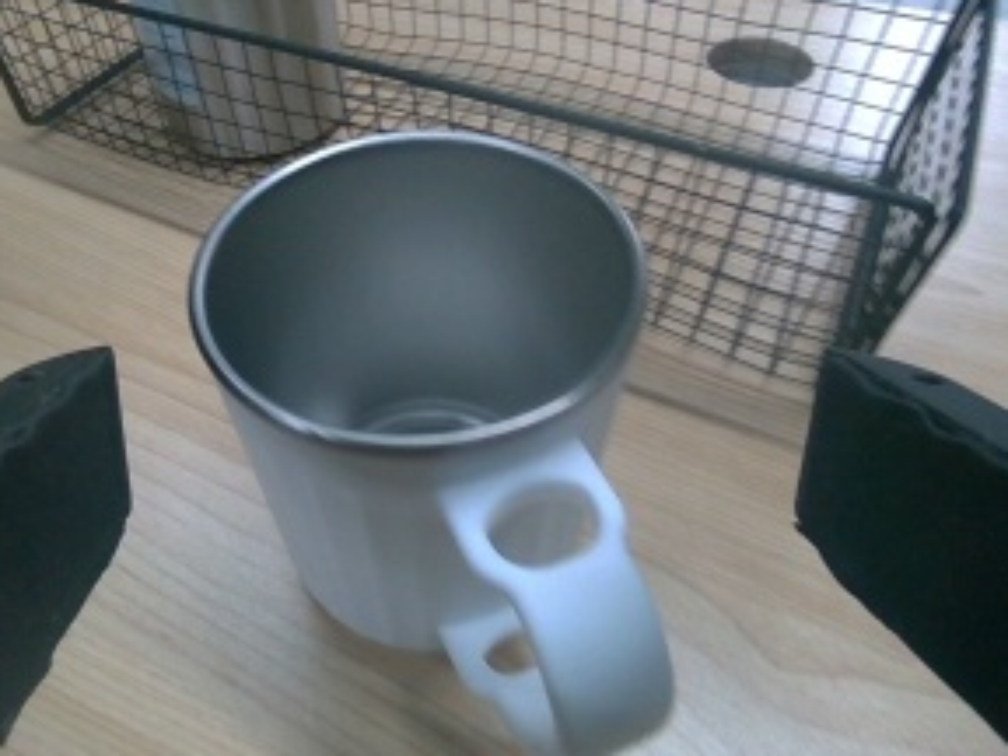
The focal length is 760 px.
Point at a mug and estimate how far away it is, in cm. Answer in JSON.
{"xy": [407, 442], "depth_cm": 11.8}
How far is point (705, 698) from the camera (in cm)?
18.4
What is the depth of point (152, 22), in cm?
29.9
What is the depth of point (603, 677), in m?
0.110
